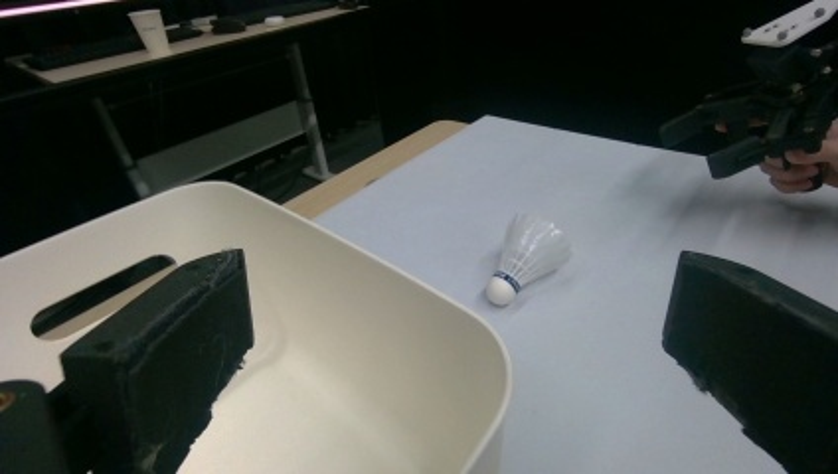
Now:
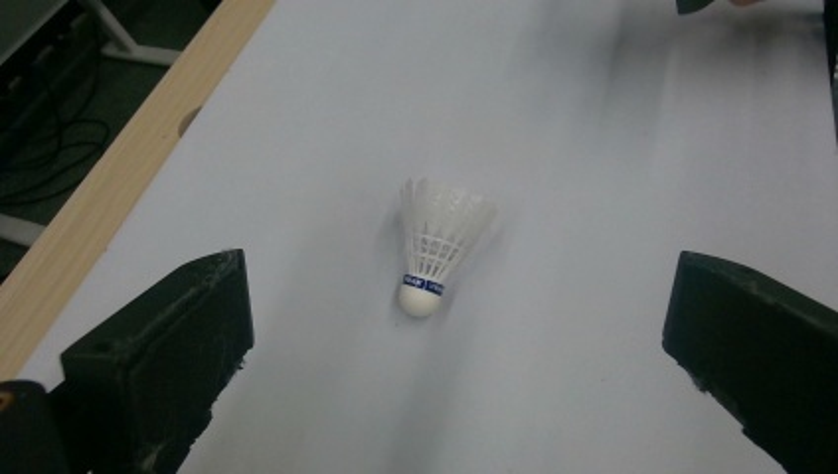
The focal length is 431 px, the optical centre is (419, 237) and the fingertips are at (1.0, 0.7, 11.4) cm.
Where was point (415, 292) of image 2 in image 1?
[499, 282]
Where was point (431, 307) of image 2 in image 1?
[508, 298]
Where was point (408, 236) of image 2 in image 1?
[505, 248]
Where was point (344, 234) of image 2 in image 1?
[458, 254]
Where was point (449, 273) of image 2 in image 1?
[527, 282]
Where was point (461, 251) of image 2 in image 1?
[539, 268]
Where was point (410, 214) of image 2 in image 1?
[510, 237]
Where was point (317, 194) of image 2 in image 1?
[445, 231]
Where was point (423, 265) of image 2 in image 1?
[510, 266]
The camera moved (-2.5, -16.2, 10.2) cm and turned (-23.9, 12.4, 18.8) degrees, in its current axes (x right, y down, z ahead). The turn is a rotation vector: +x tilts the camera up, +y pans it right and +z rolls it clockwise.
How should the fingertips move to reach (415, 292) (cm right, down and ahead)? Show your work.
Same point in image 1: (499, 282)
Lens distortion: small
Without the rotation = (499, 282) rotated by (23.9, -12.4, -18.8) degrees = (387, 87)
Parallax in y = 87 - 292 = -205 px
Pixels from centre = 87 - 237 = -150 px
Depth = (focal length * move down - pixels from centre * move ahead) / parallax = (431 * (-16.2) - (-150) * 10.2) / (-205) = (-6982.2 - (-1530)) / (-205) = -5452.2 / (-205) = 26.6 cm
Right of the camera = (x - centre x) * depth / focal length = (415 - 419) * 26.6 / 431 = -0.2 cm
Down from the camera = (y - centre y) * depth / focal length = (292 - 237) * 26.6 / 431 = 3.4 cm
From the fingertips = (right, down, depth) - fingertips = (-0.2, 3.4, 26.6) - (1.0, 0.7, 11.4) = (-1.2, 2.7, 15.2) cm
Would closing now pinch that exact spot? no
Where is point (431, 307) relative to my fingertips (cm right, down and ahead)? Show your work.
Same point in image 1: (508, 298)
Lens distortion: small
Without the rotation = (508, 298) rotated by (23.9, -12.4, -18.8) degrees = (400, 100)
Parallax in y = 100 - 307 = -207 px
Pixels from centre = 100 - 237 = -137 px
Depth = (focal length * move down - pixels from centre * move ahead) / parallax = (431 * (-16.2) - (-137) * 10.2) / (-207) = (-6982.2 - (-1397.4)) / (-207) = -5584.8 / (-207) = 27.0 cm
Right of the camera = (x - centre x) * depth / focal length = (431 - 419) * 27.0 / 431 = 0.8 cm
Down from the camera = (y - centre y) * depth / focal length = (307 - 237) * 27.0 / 431 = 4.4 cm
From the fingertips = (right, down, depth) - fingertips = (0.8, 4.4, 27.0) - (1.0, 0.7, 11.4) = (-0.2, 3.7, 15.6) cm
Would closing now pinch that exact spot? no
